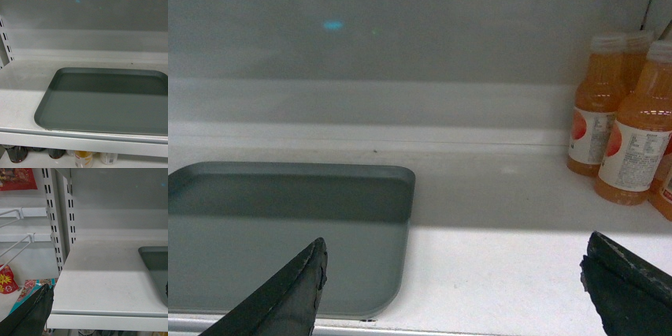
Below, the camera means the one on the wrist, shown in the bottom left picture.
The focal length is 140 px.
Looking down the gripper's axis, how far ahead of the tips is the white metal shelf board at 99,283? The white metal shelf board at 99,283 is 18.0 centimetres ahead.
